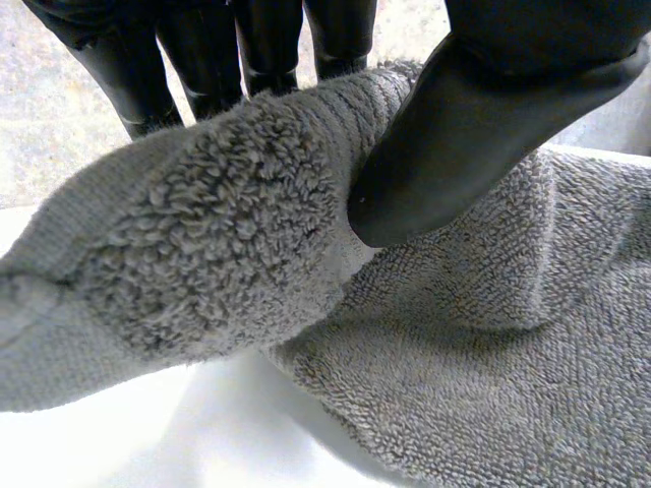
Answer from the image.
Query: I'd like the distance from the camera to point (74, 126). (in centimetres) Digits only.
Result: 59
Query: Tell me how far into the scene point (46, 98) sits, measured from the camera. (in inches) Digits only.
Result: 22
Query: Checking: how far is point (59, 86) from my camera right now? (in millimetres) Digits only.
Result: 561
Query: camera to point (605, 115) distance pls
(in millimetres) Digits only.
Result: 1072
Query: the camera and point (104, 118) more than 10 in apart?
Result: Yep.
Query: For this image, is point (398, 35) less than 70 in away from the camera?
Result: Yep.
